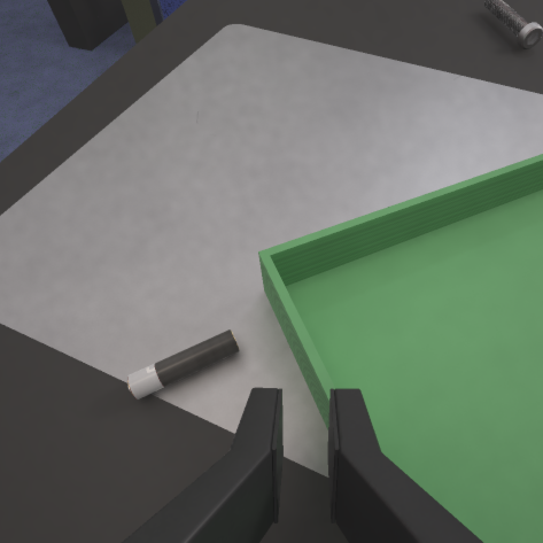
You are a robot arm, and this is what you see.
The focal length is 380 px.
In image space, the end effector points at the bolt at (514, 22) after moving up.
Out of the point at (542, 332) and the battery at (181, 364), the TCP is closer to the battery at (181, 364).
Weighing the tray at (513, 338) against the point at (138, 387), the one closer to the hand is the point at (138, 387).
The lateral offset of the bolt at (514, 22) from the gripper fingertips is 17.9 cm to the right.
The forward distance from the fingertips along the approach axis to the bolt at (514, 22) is 30.4 cm.
